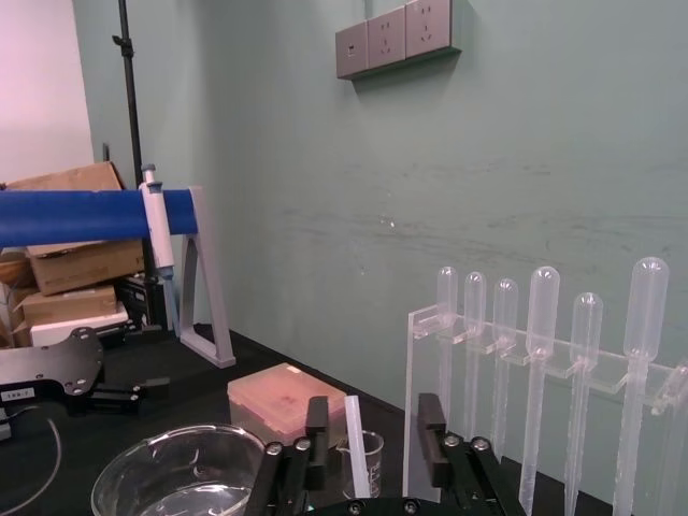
Measured from the camera, the spot at [409, 311] is 845 mm away.
The depth at the spot at [439, 158] is 743 mm.
From the viewpoint of this photo, the spot at [597, 256] is 585 mm away.
The range from the camera to the spot at [105, 273] is 1681 mm.
In this photo, of the spot at [555, 195] and the spot at [567, 357], the more distant one is the spot at [555, 195].
